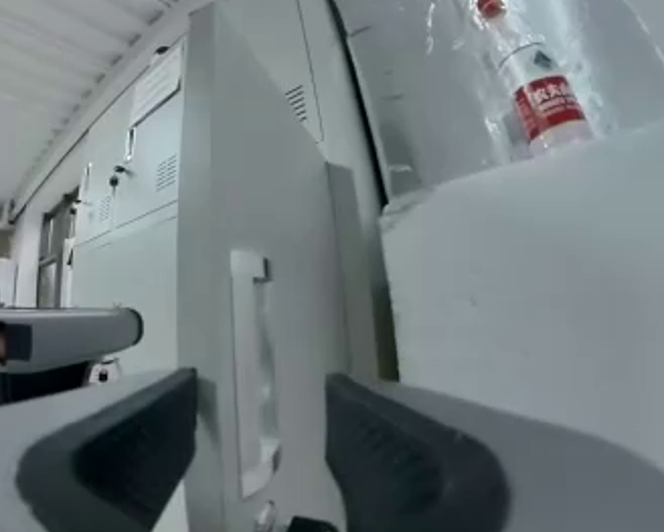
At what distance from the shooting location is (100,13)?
106.0 cm

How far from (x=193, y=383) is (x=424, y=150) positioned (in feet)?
1.278

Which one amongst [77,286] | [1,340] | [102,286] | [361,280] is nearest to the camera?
[1,340]

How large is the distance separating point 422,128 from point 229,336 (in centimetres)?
38.8

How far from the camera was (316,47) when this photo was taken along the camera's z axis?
376 mm

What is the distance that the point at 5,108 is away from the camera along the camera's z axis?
137.9cm

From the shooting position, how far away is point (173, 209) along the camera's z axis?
1.630 feet

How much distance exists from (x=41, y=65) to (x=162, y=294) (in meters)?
2.268

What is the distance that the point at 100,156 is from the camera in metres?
0.695

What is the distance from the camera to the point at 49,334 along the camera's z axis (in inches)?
4.43

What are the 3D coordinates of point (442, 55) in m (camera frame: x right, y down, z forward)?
(0.170, -0.289, 0.376)

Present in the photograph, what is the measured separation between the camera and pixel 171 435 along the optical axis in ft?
0.262

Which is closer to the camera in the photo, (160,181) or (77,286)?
(160,181)

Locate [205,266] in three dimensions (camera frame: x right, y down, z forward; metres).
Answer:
(-0.045, 0.001, 0.104)

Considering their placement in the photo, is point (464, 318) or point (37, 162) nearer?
point (464, 318)

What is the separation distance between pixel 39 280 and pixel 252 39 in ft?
14.125

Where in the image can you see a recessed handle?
(252, 369)

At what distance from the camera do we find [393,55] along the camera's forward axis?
0.406 meters
